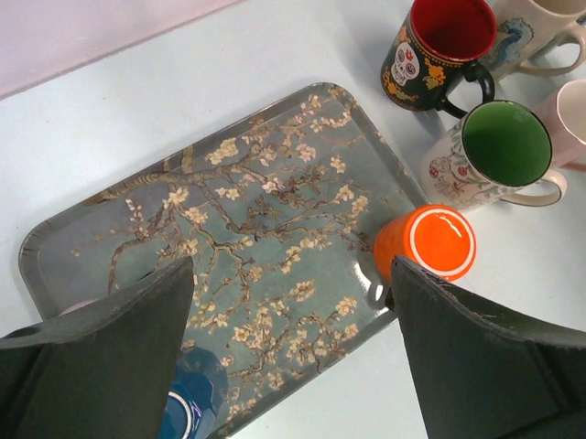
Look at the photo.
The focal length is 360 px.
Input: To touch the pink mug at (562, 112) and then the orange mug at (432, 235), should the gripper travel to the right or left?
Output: Left
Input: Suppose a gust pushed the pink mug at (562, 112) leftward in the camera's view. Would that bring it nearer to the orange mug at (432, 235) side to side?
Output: Yes
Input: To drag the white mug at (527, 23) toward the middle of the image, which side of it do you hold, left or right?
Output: Left
